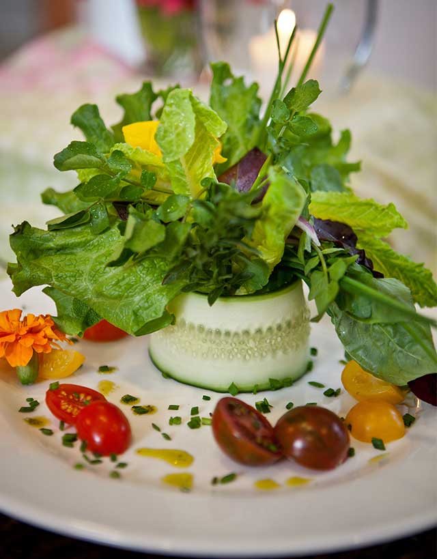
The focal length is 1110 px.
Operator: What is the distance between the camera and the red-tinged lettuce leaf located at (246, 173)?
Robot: 504 millimetres
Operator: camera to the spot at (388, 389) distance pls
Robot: 475 millimetres
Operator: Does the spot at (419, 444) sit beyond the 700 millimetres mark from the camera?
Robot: Nope
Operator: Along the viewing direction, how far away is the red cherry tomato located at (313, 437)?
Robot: 423 millimetres
